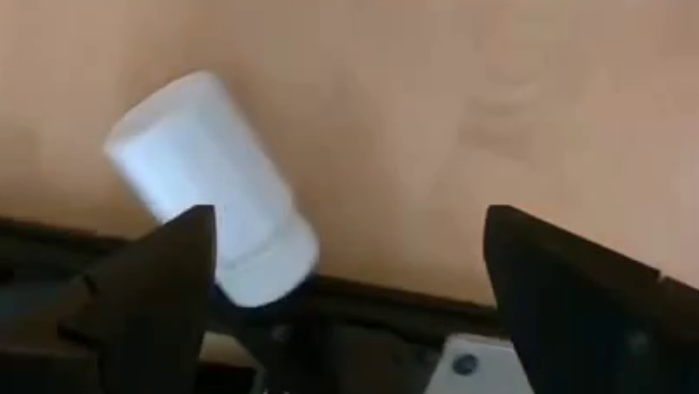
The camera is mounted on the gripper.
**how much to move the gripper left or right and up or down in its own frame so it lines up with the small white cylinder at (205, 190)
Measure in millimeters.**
38mm to the left and 23mm down.

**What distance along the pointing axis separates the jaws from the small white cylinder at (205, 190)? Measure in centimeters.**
About 6.2cm.

